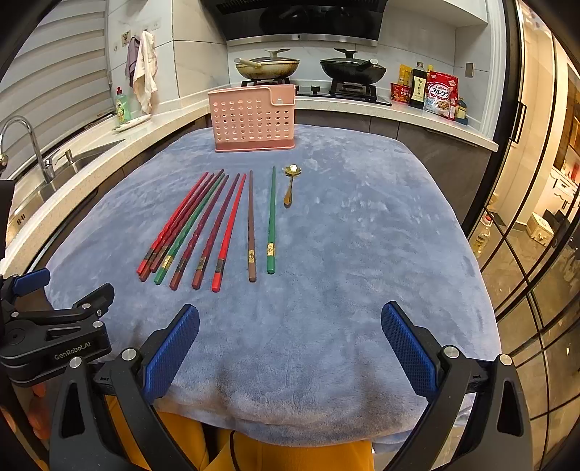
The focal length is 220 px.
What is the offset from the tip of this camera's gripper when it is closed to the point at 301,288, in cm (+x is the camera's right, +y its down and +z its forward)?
(0.9, 0.8, 9.1)

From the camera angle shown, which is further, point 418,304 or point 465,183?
point 465,183

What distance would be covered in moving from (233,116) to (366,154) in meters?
0.31

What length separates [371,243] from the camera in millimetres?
264

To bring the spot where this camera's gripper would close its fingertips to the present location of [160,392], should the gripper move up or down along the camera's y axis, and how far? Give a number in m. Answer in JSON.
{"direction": "down", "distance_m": 0.021}

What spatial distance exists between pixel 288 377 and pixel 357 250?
6.37 inches

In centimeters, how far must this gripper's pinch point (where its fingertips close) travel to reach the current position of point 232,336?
8.7

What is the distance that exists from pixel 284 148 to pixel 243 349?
1.404 ft

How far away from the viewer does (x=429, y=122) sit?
0.67m

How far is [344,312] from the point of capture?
0.656ft

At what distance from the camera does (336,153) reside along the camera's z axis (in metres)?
0.46

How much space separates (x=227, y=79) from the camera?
3.715ft

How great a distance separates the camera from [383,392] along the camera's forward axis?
5.58 inches

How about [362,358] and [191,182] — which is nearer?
[362,358]

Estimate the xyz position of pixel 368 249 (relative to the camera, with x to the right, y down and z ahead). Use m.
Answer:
(0.092, 0.006, 0.257)

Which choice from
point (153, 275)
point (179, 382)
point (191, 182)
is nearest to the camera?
point (179, 382)

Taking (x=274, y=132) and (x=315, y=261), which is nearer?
(x=315, y=261)

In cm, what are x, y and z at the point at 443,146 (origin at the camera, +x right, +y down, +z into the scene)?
(65.0, -41.5, 73.1)

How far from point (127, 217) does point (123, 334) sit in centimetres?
21.8

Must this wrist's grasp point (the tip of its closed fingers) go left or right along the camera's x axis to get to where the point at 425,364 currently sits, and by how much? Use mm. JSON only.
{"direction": "right", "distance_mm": 49}

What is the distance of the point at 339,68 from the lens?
2.492 ft

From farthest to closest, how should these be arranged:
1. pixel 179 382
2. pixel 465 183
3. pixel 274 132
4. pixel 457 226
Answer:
pixel 465 183
pixel 274 132
pixel 457 226
pixel 179 382

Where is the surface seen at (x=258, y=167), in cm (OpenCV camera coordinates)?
(-6.1, -14.2, 40.4)

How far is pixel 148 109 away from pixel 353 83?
99.9 cm

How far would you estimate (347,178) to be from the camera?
37.8 cm

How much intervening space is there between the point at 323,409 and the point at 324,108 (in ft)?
2.90

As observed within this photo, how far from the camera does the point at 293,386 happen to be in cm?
15.0
